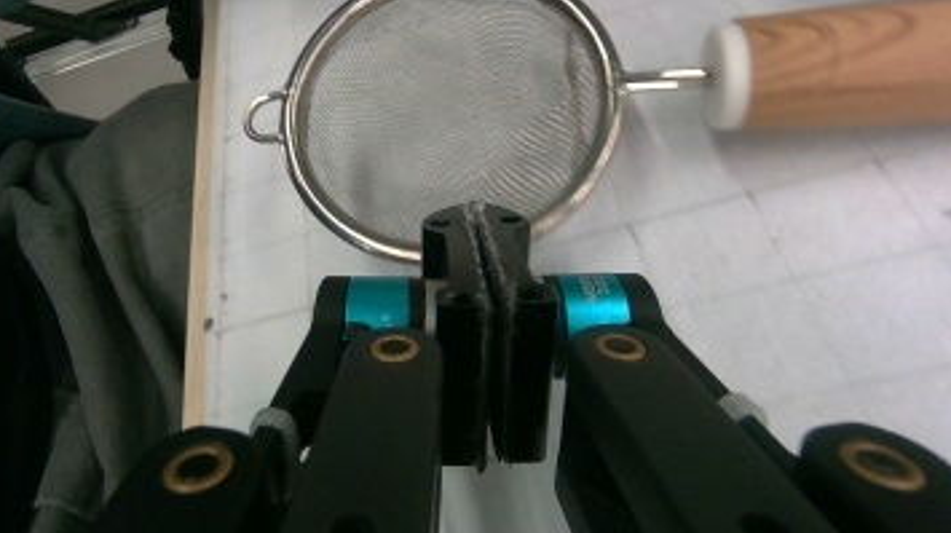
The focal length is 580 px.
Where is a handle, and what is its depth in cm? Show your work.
Pixel: (858, 65)
Endpoints: (840, 9), (845, 124)
Apparent size = √((845 − 840)² + (124 − 9)²) = 115 px
Real size ≈ 2.1 cm
Depth = focal length × real size ÷ apparent size = 580 × 2.1 ÷ 115 = 10.6 cm
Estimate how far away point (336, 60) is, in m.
0.15
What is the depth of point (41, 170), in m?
0.30
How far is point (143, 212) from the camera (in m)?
0.28
